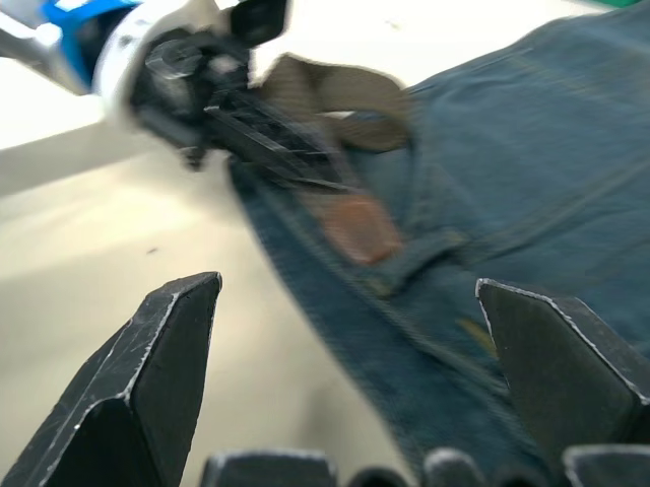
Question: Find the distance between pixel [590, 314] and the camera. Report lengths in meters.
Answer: 0.073 m from the camera.

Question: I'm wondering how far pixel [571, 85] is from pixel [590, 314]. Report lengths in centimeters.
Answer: Approximately 27.8 cm.

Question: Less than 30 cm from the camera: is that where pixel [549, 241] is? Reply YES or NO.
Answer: YES.

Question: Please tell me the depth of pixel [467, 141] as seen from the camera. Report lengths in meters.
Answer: Close to 0.244 m.

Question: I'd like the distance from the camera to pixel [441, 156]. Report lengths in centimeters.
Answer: Close to 23.3 cm.

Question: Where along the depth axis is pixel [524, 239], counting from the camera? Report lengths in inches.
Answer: Roughly 7.5 in.

